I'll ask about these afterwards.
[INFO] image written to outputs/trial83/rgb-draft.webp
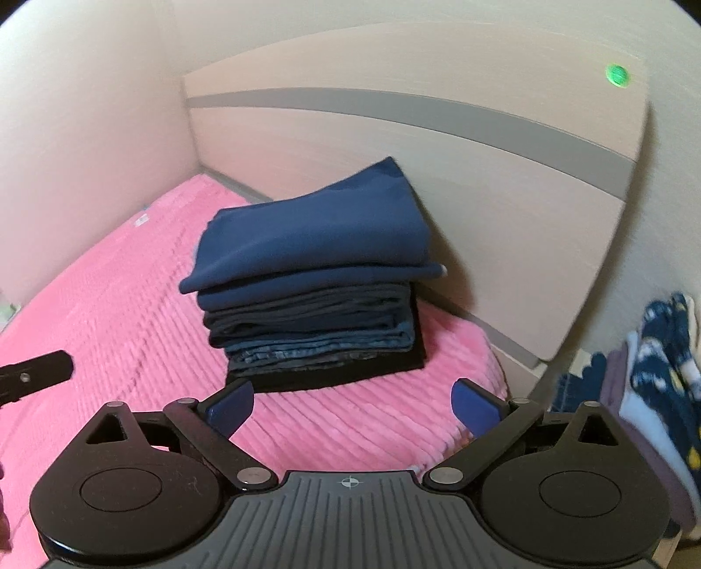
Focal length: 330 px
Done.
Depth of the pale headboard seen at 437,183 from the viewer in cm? It's 47.6 centimeters away.
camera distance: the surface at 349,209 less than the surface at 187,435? No
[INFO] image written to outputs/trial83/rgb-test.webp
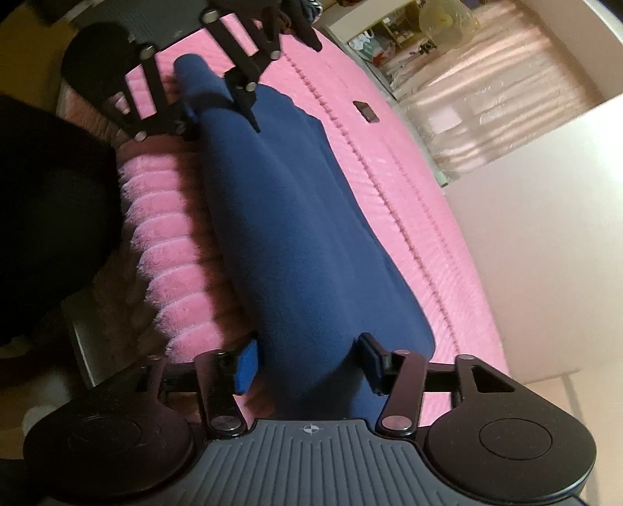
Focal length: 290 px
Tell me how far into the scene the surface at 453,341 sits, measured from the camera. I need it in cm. Approximately 53.0 centimeters.
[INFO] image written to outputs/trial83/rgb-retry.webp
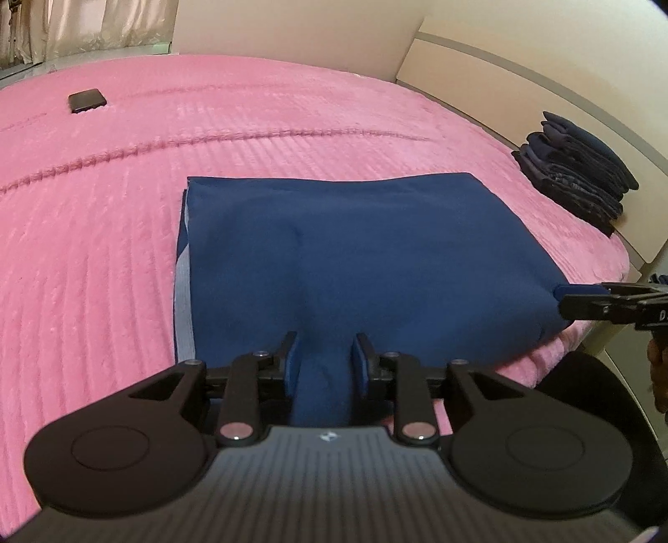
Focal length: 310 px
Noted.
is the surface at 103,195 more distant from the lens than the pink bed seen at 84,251 Yes
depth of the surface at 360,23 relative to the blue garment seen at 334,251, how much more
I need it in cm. It's 103.2 centimeters farther away.
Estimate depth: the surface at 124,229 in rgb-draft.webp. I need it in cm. About 123.3 centimeters from the camera.
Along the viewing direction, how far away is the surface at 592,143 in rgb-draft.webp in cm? Depth: 25.1 centimeters.
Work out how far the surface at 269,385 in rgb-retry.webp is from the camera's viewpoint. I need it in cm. 9.4 centimeters or so.
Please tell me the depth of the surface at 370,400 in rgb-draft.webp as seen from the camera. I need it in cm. Approximately 50.5 centimeters.
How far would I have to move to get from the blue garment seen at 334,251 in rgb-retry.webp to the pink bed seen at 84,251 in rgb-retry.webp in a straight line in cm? Straight line: 19.2 centimeters.
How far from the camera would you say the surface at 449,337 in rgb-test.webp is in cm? The camera is 50.9 centimeters from the surface at 449,337 in rgb-test.webp.
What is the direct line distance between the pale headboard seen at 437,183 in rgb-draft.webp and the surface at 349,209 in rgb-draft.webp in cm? ~14.9 centimeters
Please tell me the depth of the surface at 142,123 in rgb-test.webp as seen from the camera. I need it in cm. Roughly 13.7 centimeters from the viewpoint.
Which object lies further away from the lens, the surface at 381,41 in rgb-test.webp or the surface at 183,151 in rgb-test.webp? The surface at 381,41 in rgb-test.webp is further away.
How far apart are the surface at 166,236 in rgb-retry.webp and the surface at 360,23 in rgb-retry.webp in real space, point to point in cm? The distance is about 162.7 centimeters.
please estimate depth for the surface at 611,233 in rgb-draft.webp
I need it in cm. Maybe 28.5 centimeters.
